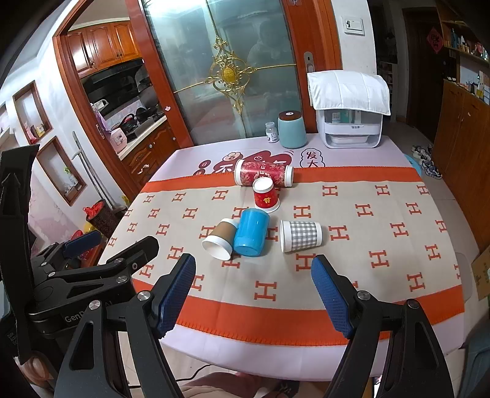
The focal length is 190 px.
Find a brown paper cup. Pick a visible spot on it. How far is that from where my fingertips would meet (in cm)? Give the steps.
Where the fingertips would meet: pixel (254, 262), depth ≈ 12.9 cm
Brown paper cup: pixel (218, 243), depth ≈ 44.0 cm
Ahead = object depth − fingertip depth = 44.0 − 12.9 = 31.1 cm
Right of the fingertips ≈ -8.3 cm
Down from the fingertips ≈ 4.2 cm
Distance = √(ahead² + right² + down²) = √(31.1² + (-8.3)² + 4.2²) = 32.5 cm
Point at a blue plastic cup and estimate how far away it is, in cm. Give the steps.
Pixel: (250, 234)
Edges: (245, 255), (257, 208)
Span in pixels = √((257 − 245)² + (255 − 208)²) = 49 px
Real span ≈ 12.2 cm
Distance = focal length × real span / span in pixels = 190 × 12.2 / 49 = 47.3 cm
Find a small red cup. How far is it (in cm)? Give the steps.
Pixel: (268, 202)
Edges: (254, 196), (276, 193)
Span in pixels = √((276 − 254)² + (196 − 193)²) = 22 px
Real span ≈ 6.5 cm
Distance = focal length × real span / span in pixels = 190 × 6.5 / 22 = 56.1 cm
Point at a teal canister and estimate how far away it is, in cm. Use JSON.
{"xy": [290, 120], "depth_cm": 68.8}
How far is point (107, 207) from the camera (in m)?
1.412
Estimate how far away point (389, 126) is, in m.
2.371
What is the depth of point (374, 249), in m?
0.397
